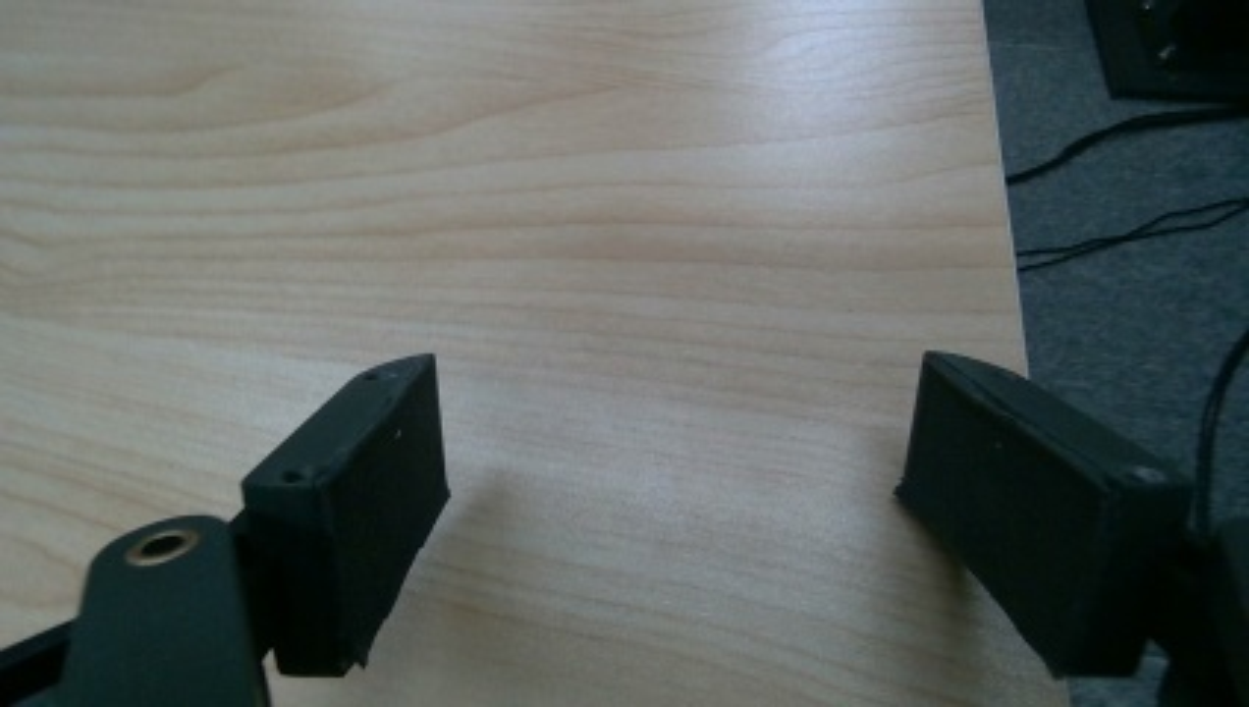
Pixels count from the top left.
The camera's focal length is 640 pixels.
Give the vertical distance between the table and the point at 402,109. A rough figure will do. Approx. 0 millimeters.
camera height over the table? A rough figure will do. Approx. 104 millimeters.
